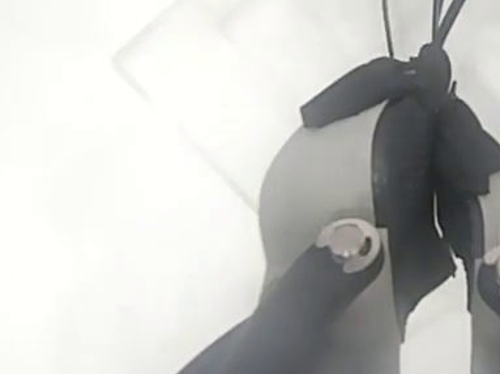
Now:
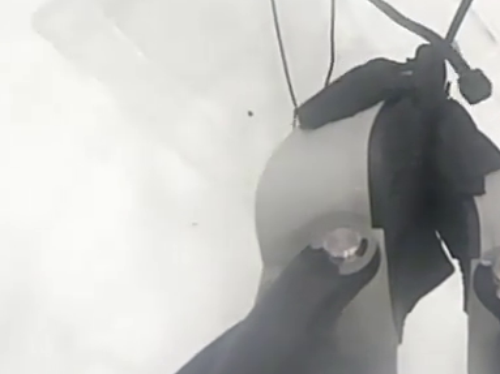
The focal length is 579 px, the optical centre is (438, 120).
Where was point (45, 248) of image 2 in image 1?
[179, 253]
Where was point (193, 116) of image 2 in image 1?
hidden
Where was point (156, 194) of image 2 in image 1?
hidden
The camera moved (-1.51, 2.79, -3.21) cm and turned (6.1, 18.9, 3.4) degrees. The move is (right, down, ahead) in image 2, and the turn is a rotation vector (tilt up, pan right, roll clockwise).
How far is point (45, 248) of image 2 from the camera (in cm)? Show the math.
Match in image 1: (179, 253)
Lens distortion: small
Corrected for the turn = (179, 253) rotated by (-6.1, -18.9, -3.4) degrees = (-105, 390)
Disparity in x = -105 - 45 = -150 px
Pixels from centre = -105 - 438 = -543 px
Depth = (focal length × move right - pixels from centre × move ahead) / disparity = (579 × (-1.51) - (-543) × (-3.21)) / (-150) = (-874.29 - 1743.03) / (-150) = -2617.32 / (-150) = 17.4 cm
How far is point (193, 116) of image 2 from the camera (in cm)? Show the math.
Match in image 1: hidden, so can't triangulate
Depth by eye ≈ 17.7 cm
